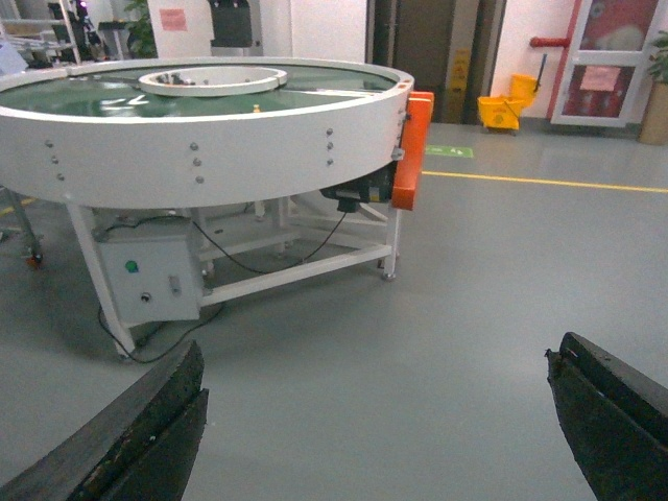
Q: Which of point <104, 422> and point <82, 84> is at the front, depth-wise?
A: point <104, 422>
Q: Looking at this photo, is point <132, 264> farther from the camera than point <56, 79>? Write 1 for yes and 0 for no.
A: 0
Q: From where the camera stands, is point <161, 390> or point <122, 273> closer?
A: point <161, 390>
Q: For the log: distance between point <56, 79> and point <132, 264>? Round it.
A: roughly 1.3 m
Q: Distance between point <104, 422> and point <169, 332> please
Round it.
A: roughly 1.7 m
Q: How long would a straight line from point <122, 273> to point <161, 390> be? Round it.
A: roughly 1.4 m
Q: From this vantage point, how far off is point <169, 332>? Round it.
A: roughly 1.6 m
